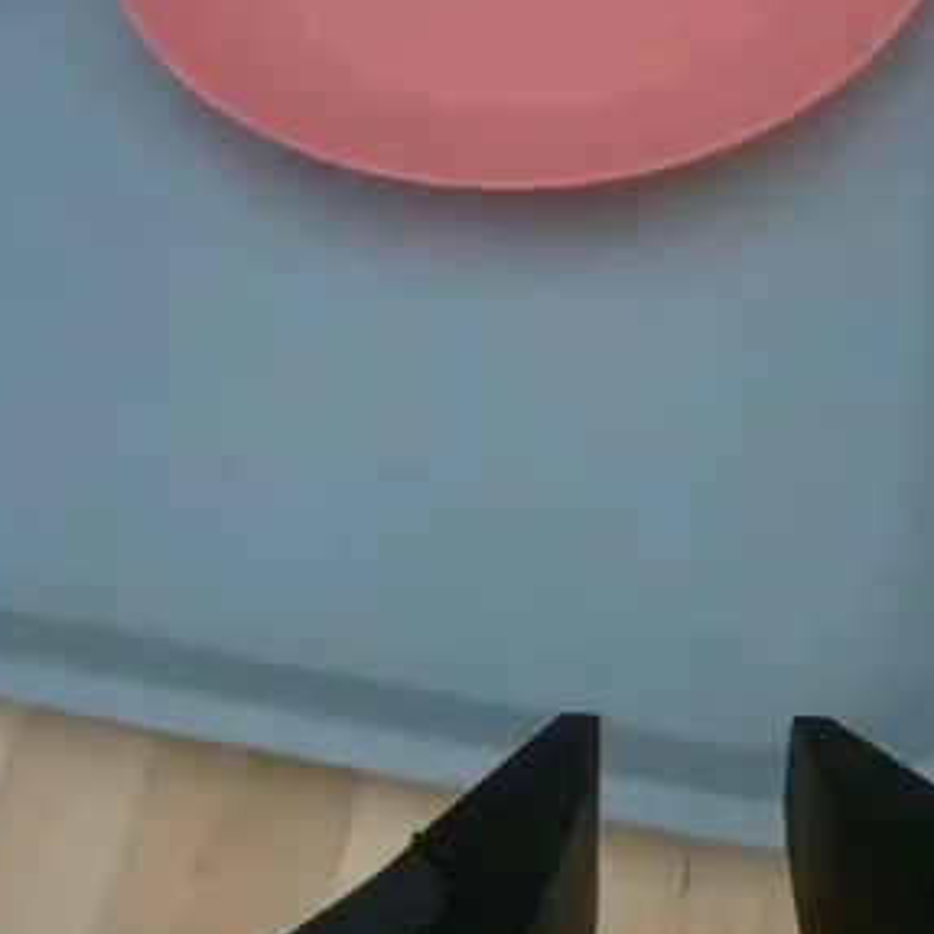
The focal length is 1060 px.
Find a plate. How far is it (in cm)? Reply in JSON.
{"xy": [444, 86], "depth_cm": 30.0}
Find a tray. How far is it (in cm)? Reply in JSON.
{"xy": [105, 414], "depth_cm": 27.9}
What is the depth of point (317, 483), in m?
0.27
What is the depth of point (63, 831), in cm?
24.8
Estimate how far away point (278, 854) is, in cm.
24.6
